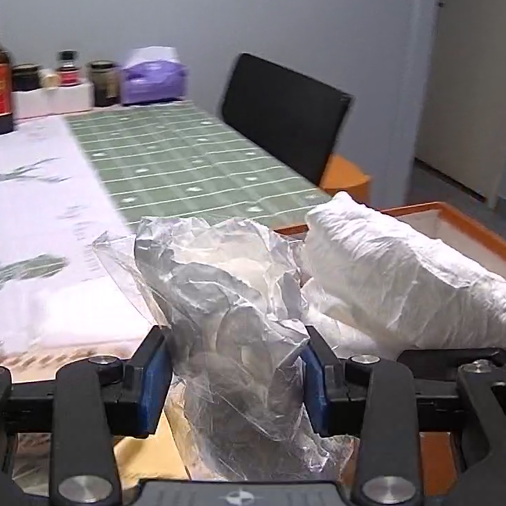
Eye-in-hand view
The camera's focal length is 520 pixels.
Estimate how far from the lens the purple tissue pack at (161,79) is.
114.5 cm

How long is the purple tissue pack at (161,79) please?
15.2 cm

